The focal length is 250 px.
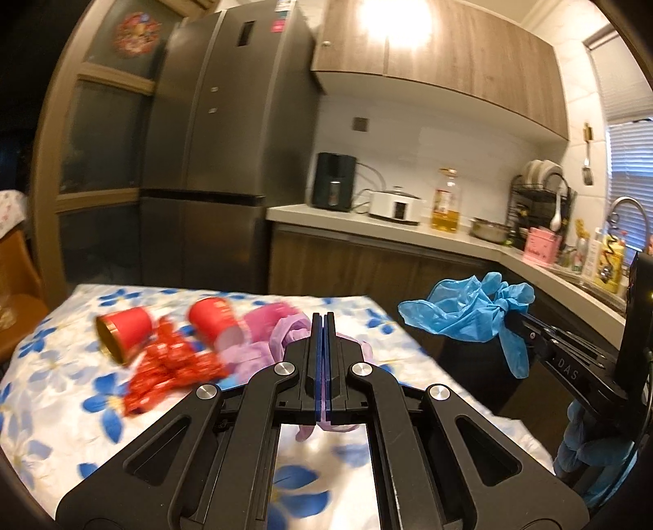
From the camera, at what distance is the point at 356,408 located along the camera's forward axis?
0.066m

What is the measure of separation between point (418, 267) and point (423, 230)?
0.177 metres

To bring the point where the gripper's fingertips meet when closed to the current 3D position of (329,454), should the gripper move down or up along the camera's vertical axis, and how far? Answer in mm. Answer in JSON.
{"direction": "down", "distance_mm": 167}

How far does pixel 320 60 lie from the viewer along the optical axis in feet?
3.170

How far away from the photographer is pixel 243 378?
0.240 meters

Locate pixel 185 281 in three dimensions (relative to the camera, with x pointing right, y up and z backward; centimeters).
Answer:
(-63.5, -10.1, -101.9)

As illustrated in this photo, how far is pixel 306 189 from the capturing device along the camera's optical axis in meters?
1.441

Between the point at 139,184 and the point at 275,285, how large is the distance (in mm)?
901

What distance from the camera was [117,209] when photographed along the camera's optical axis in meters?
0.903

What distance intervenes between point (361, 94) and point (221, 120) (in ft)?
2.923

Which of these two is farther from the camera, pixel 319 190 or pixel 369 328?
pixel 319 190

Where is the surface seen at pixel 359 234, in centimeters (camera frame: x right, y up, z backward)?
(13.7, 9.7, -95.4)

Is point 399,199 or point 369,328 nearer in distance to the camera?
point 369,328

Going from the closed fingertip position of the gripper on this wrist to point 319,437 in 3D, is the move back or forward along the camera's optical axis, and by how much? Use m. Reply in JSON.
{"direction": "forward", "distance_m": 0.088}

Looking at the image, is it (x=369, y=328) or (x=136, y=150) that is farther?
(x=136, y=150)

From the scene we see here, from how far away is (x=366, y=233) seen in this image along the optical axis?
3.066ft

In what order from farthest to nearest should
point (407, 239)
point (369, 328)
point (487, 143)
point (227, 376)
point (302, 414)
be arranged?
point (487, 143) > point (407, 239) > point (369, 328) > point (227, 376) > point (302, 414)

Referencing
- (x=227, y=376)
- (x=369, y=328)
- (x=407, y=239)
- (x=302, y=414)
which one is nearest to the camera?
(x=302, y=414)

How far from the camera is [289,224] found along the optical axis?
992mm

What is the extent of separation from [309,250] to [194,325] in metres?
0.698

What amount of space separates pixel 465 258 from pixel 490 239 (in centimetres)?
41.7

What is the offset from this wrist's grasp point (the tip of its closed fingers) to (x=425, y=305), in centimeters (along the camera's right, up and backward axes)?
(9.2, -0.7, -8.0)

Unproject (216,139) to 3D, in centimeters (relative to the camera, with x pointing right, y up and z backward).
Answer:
(-41.7, 46.9, -82.4)

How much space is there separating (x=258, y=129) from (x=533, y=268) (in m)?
1.045

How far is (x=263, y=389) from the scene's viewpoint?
68mm

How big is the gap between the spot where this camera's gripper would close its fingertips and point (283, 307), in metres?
0.228

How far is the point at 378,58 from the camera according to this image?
0.911m
